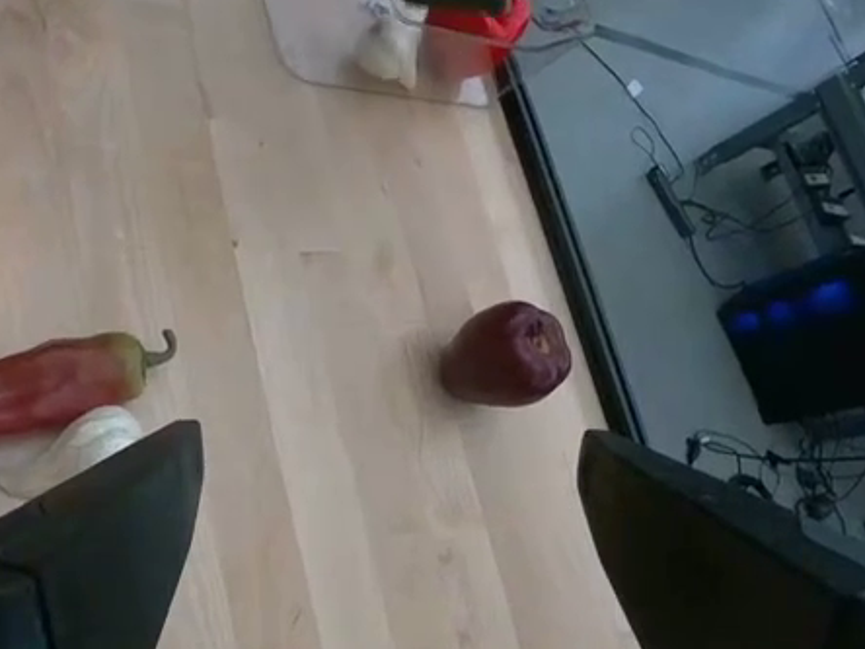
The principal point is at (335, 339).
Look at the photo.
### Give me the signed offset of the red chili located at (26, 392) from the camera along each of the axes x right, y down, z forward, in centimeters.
[-14.4, 2.4, 28.9]

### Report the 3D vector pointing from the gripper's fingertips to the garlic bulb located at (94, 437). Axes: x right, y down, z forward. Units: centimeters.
[-12.3, 2.6, 17.9]

